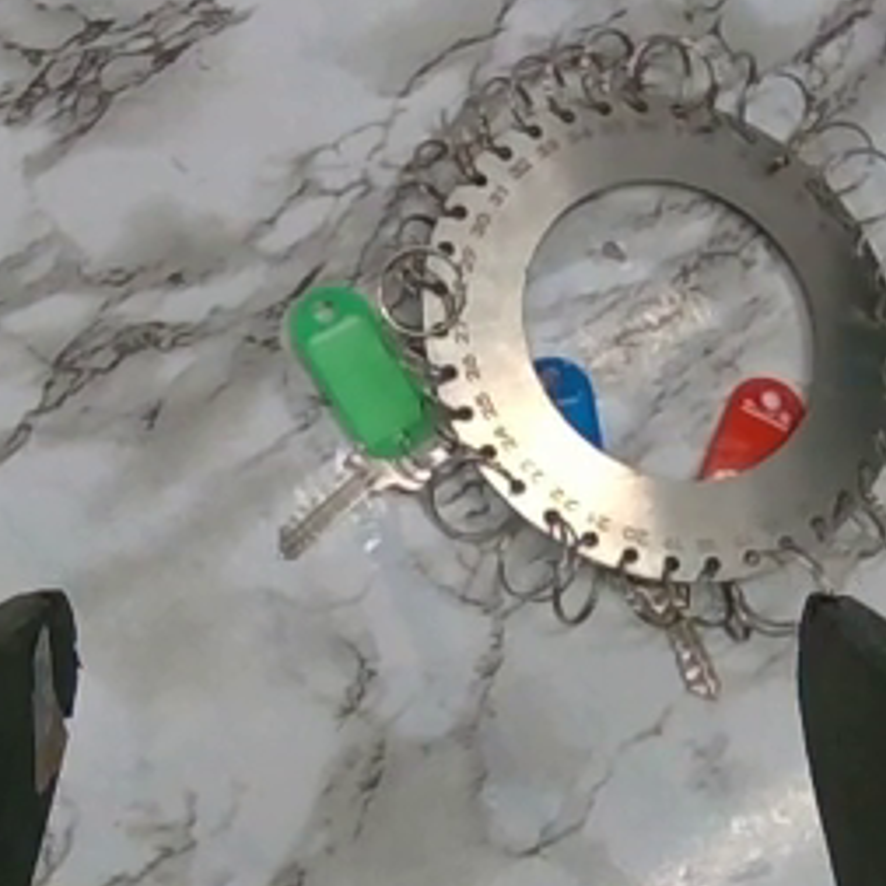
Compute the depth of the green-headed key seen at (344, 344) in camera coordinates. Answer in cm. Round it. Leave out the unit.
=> 35
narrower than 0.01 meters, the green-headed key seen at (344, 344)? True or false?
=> false
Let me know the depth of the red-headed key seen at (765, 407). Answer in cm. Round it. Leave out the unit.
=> 38
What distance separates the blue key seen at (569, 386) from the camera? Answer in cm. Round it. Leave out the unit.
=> 36
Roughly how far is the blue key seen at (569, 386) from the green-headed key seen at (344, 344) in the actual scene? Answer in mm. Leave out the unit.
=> 60
